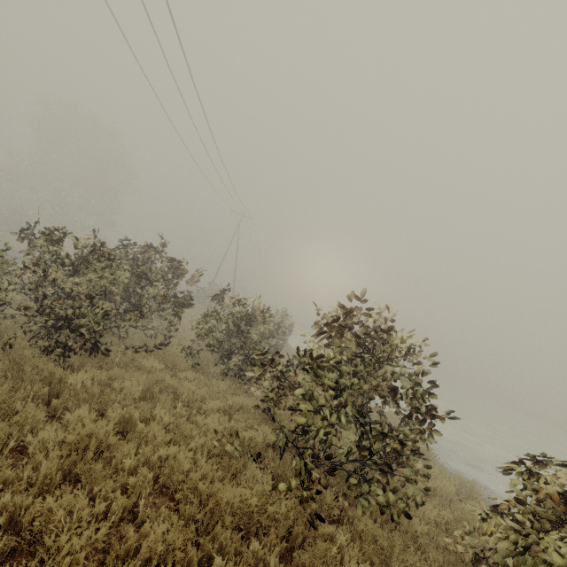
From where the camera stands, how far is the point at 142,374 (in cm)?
726

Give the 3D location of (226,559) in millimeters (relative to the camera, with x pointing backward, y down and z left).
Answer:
(-3324, 3236, 670)

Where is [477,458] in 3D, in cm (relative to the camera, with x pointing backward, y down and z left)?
(-1272, 785, -872)

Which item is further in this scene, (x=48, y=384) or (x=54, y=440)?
(x=48, y=384)

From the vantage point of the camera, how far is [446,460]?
10.6 m

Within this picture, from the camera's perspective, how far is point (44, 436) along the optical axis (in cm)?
390

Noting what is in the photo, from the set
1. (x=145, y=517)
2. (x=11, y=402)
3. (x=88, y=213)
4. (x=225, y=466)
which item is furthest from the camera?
(x=88, y=213)

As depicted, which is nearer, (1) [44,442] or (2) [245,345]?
(1) [44,442]

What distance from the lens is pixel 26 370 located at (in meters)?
5.17

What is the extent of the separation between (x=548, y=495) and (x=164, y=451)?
16.6 ft

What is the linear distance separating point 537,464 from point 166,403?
20.2 ft

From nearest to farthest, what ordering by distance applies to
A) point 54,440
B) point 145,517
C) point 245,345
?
1. point 145,517
2. point 54,440
3. point 245,345

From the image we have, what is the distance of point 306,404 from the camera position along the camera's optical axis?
4188 mm

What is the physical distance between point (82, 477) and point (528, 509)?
542 cm

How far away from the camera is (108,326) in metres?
8.99

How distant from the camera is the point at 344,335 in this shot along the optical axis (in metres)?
5.00

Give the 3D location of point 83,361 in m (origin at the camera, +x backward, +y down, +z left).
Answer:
(-6.39, 1.75, 4.50)

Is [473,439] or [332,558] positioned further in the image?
[473,439]

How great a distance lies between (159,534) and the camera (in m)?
3.17

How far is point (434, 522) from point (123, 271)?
902 centimetres

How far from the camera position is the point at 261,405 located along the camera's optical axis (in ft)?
22.5
